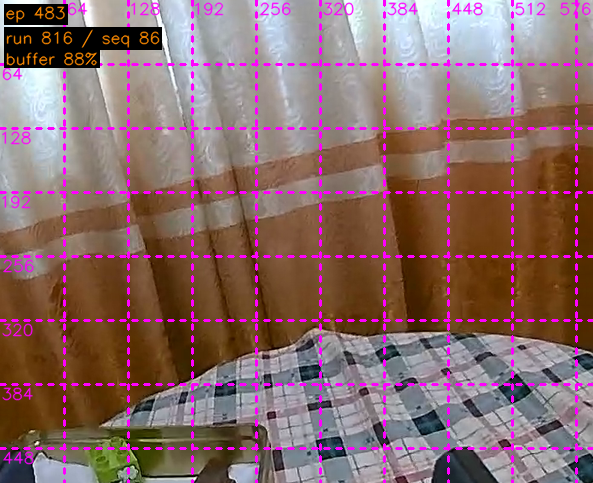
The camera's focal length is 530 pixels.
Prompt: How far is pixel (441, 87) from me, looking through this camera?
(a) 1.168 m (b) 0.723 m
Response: b

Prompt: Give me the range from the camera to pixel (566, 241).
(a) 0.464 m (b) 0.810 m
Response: b

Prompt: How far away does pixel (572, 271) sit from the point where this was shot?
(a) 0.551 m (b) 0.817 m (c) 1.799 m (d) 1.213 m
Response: b

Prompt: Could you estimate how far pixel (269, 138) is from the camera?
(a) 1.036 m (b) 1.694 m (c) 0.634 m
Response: c

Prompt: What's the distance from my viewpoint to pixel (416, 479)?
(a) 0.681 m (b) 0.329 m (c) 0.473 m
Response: b

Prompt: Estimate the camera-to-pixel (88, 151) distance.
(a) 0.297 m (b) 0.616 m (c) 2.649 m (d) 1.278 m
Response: b

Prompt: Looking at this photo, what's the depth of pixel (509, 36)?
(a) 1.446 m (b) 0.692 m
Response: b

